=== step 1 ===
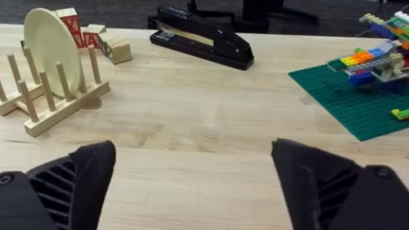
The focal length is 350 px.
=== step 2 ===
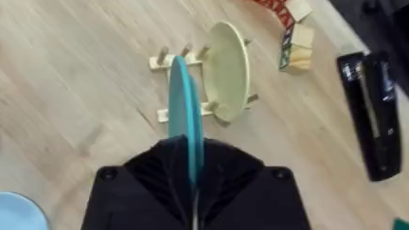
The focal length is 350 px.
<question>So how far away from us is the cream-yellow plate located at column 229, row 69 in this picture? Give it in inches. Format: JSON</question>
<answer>{"value_in": 15.3}</answer>
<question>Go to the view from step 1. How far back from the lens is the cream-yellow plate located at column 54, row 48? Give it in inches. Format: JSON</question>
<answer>{"value_in": 16.9}</answer>
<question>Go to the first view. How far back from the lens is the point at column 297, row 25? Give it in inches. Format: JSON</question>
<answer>{"value_in": 102.0}</answer>
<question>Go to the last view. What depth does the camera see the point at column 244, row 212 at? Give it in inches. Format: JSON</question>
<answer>{"value_in": 5.1}</answer>
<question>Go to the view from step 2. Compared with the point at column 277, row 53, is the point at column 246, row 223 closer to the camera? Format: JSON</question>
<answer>{"value": true}</answer>
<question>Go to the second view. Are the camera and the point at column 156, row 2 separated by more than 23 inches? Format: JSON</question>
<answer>{"value": false}</answer>
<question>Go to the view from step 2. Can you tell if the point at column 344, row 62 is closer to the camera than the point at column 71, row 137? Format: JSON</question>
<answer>{"value": false}</answer>
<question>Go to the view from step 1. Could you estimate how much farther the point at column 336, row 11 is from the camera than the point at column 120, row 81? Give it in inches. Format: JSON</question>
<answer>{"value_in": 90.6}</answer>
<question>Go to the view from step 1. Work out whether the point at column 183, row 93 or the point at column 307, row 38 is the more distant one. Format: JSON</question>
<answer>{"value": "point at column 307, row 38"}</answer>
